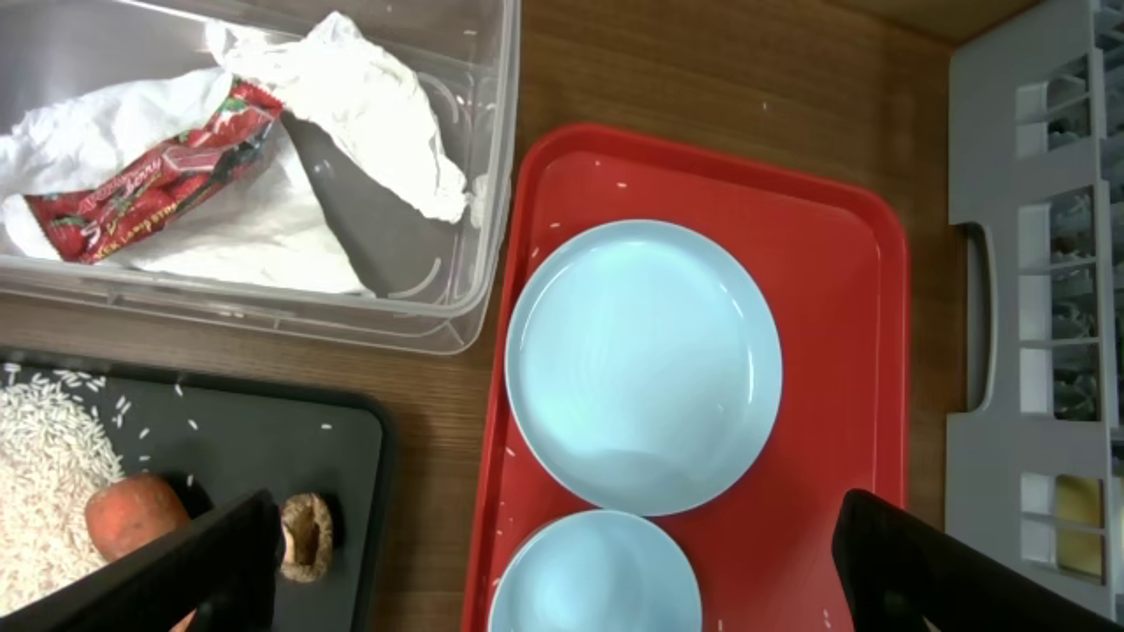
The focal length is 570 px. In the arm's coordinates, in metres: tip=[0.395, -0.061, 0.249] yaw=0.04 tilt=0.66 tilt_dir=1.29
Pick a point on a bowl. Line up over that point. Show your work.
Bowl: pixel (599, 576)
Going straight down, the gripper lands at: (458, 440)
Error right in the picture ≈ 0.086 m
Error up in the picture ≈ -0.080 m
Picture right, in the arm's axes = (cos(yaw), sin(yaw)) = (cos(0.04), sin(0.04)) = (0.999, 0.040)
Picture up, in the arm's axes = (-sin(yaw), cos(yaw)) = (-0.040, 0.999)
Move = error right * picture right + error up * picture up = 0.086 * (0.999, 0.040) + (-0.080) * (-0.040, 0.999) = (0.089, -0.076) m
New position = tip + move = (0.395, -0.061) + (0.089, -0.076) = (0.484, -0.137) m
Distance to move = sqrt(0.089^2 + (-0.076)^2) = 0.117 m
Already lined up (within 0.02 m)? 0.117 >= 0.02, so no
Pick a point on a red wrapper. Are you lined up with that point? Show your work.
Red wrapper: pixel (95, 220)
Going straight down, the gripper lands at: (458, 440)
Error right in the picture ≈ -0.184 m
Error up in the picture ≈ 0.108 m
Picture right, in the arm's axes = (cos(yaw), sin(yaw)) = (cos(0.04), sin(0.04)) = (0.999, 0.040)
Picture up, in the arm's axes = (-sin(yaw), cos(yaw)) = (-0.040, 0.999)
Move = error right * picture right + error up * picture up = -0.184 * (0.999, 0.040) + 0.108 * (-0.040, 0.999) = (-0.188, 0.101) m
New position = tip + move = (0.395, -0.061) + (-0.188, 0.101) = (0.207, 0.040) m
Distance to move = sqrt((-0.188)^2 + 0.101^2) = 0.213 m
Lined up (within 0.02 m)? 0.213 >= 0.02, so no
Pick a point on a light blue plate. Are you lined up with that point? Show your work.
Light blue plate: pixel (645, 371)
Going straight down, the gripper lands at: (458, 440)
Error right in the picture ≈ 0.118 m
Error up in the picture ≈ 0.044 m
Picture right, in the arm's axes = (cos(yaw), sin(yaw)) = (cos(0.04), sin(0.04)) = (0.999, 0.040)
Picture up, in the arm's axes = (-sin(yaw), cos(yaw)) = (-0.040, 0.999)
Move = error right * picture right + error up * picture up = 0.118 * (0.999, 0.040) + 0.044 * (-0.040, 0.999) = (0.116, 0.049) m
New position = tip + move = (0.395, -0.061) + (0.116, 0.049) = (0.511, -0.012) m
Distance to move = sqrt(0.116^2 + 0.049^2) = 0.126 m
Lined up (within 0.02 m)? 0.126 >= 0.02, so no
